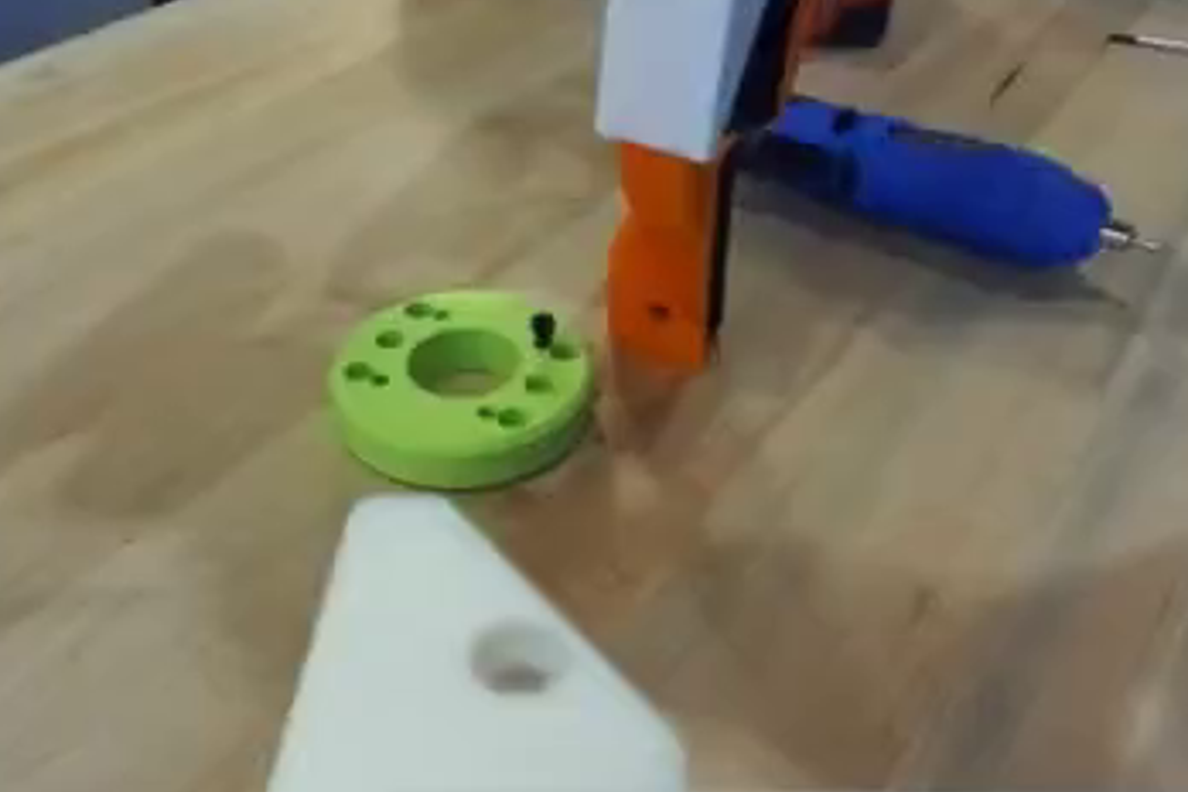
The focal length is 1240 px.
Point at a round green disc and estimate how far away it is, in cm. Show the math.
Pixel: (459, 387)
Opposite edges: (329, 389), (592, 389)
Apparent size = 592 - 329 = 263 px
Actual size ≈ 8.6 cm
Distance = focal length × actual size / apparent size = 1240 × 8.6 / 263 = 40.5 cm
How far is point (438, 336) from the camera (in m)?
0.436
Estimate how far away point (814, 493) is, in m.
0.412
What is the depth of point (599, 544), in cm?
38.8
